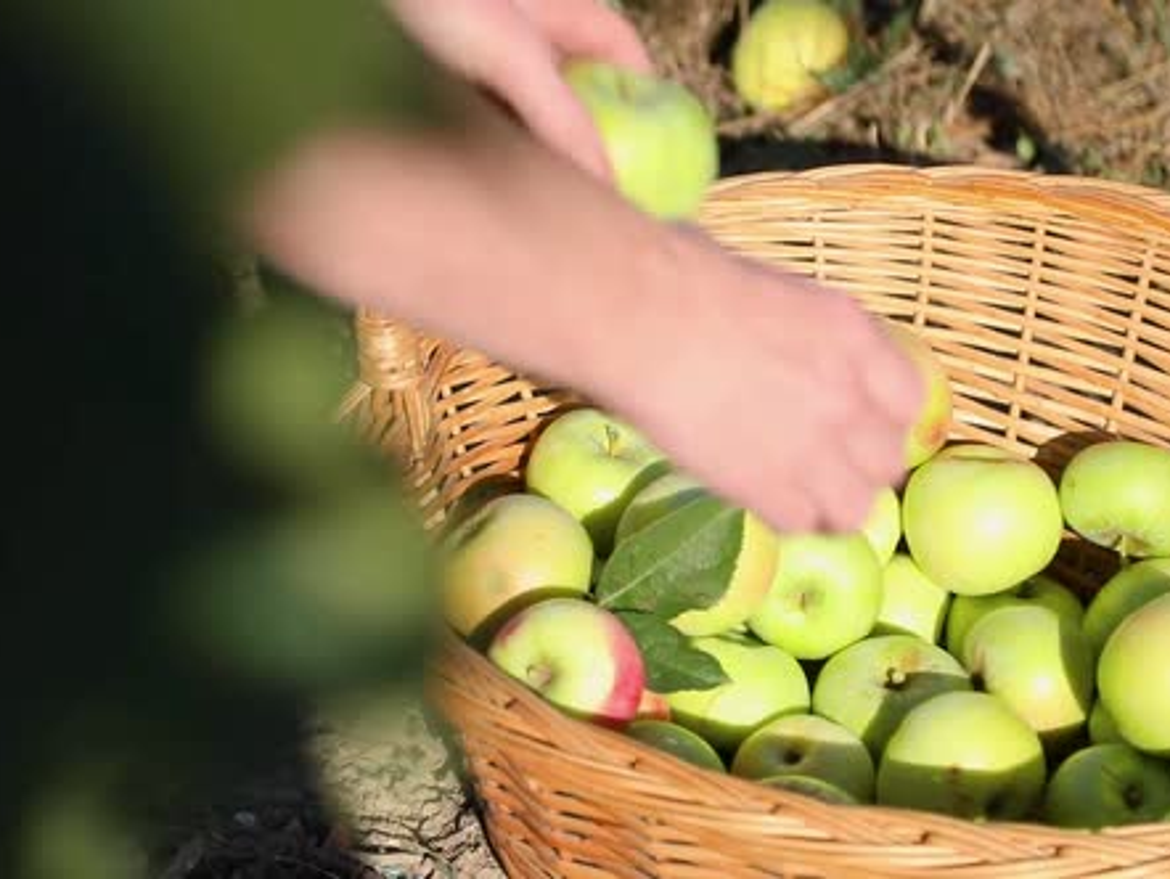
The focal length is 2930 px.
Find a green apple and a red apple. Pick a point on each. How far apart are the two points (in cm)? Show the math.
Green apple: pixel (964, 761), depth ≈ 124.8 cm
Red apple: pixel (575, 660), depth ≈ 125.0 cm
Offset across the image ≈ 17.1 cm
Depth offset = 125.0 - 124.8 = 0.2 cm
Total distance = √(offset across the image² + depth offset²) = √(17.1² + 0.2²) = 17.1 cm
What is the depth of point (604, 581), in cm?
132.4
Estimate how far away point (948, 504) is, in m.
1.414
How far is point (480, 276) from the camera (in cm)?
77.7
